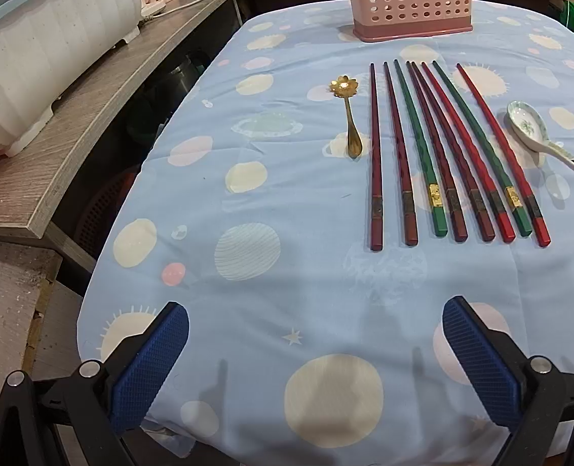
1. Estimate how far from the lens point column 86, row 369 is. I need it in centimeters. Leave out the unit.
6.9
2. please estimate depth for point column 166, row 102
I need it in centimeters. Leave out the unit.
61.9
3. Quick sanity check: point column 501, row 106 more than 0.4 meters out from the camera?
No
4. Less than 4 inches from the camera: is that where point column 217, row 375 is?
No
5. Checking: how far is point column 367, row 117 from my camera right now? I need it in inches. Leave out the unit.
10.2
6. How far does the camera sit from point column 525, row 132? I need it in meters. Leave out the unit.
0.203
